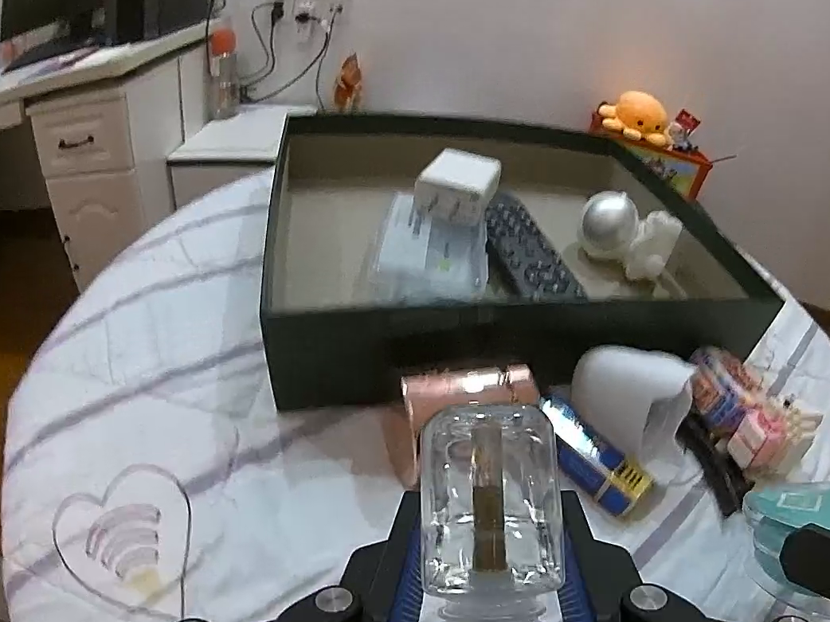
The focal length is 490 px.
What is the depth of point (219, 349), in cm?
21.4
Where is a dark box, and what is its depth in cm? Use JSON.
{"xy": [334, 349], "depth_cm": 18.2}
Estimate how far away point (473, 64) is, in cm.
117.3
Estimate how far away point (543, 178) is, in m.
0.398
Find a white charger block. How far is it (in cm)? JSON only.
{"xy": [454, 191], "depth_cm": 25.4}
